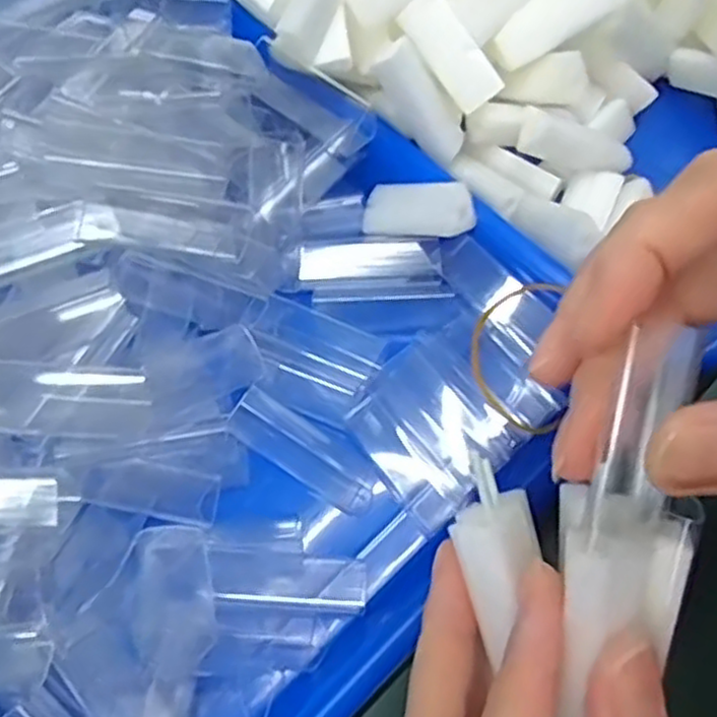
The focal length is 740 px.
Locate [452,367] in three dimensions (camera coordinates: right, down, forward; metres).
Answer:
(0.036, 0.003, 0.285)

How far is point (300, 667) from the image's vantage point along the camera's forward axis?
0.245 meters

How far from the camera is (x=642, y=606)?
17.5 cm

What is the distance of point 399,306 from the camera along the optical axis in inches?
11.13

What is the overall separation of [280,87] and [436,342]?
117 millimetres

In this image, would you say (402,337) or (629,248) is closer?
(629,248)

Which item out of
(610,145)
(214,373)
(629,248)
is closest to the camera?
(629,248)

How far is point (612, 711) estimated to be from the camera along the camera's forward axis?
0.541 feet

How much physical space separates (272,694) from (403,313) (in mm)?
140

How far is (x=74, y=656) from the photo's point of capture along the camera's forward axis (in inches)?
8.99

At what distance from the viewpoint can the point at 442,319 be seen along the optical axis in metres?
0.283

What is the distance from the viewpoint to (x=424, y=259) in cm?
28.2

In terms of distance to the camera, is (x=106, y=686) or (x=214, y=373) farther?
(x=214, y=373)

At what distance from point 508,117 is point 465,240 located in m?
0.057

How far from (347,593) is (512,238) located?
5.56 inches

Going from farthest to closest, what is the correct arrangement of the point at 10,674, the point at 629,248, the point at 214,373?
the point at 214,373, the point at 10,674, the point at 629,248

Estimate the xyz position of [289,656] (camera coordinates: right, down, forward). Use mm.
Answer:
(-23, 98, 244)

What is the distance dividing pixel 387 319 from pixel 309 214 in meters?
0.062

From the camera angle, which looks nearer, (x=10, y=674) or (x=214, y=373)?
(x=10, y=674)

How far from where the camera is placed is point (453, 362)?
0.285m

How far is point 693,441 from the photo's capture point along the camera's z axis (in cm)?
15.6

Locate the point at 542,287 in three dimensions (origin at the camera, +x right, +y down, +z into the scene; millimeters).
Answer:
(67, -26, 269)

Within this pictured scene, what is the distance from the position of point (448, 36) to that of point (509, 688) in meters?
0.220
